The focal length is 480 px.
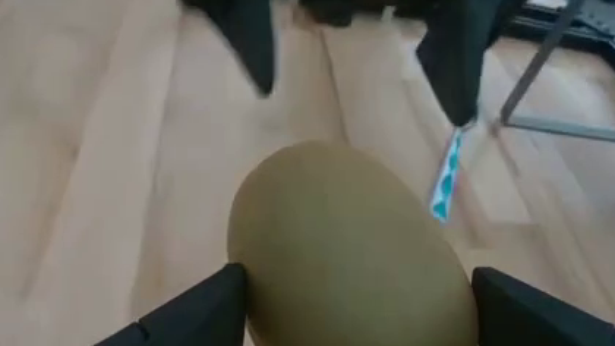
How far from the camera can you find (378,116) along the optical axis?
0.40 m

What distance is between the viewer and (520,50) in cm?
56.7

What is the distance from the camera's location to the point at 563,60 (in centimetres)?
57.5

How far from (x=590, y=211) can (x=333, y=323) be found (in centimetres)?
36.6

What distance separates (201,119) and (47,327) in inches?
6.94

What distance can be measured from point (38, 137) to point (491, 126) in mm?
359

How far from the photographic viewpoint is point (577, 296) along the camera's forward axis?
0.30 m

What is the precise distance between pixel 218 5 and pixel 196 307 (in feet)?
0.51

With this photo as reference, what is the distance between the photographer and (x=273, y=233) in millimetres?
96

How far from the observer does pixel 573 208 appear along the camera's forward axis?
0.37 metres

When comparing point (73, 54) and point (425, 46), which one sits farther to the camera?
point (73, 54)

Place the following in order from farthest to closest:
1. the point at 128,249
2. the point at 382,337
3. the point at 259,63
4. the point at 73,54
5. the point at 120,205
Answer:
the point at 73,54 > the point at 120,205 > the point at 128,249 > the point at 259,63 > the point at 382,337

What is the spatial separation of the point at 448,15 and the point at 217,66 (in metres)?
0.23

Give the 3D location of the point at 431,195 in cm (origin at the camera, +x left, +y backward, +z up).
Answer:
(-9.0, -34.3, -1.7)

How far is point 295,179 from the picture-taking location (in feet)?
0.33

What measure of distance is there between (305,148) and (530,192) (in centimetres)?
31.9

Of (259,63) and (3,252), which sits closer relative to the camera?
(259,63)

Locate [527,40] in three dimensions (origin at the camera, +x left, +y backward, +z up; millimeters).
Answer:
(-277, -592, 166)

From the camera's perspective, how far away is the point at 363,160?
0.11 m

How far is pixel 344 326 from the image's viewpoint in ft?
0.28

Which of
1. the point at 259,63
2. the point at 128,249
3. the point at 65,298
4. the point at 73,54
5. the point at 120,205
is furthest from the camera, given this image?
the point at 73,54

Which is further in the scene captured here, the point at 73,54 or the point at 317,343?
the point at 73,54

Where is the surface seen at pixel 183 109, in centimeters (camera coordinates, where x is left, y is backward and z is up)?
(9.0, -35.4, 4.6)
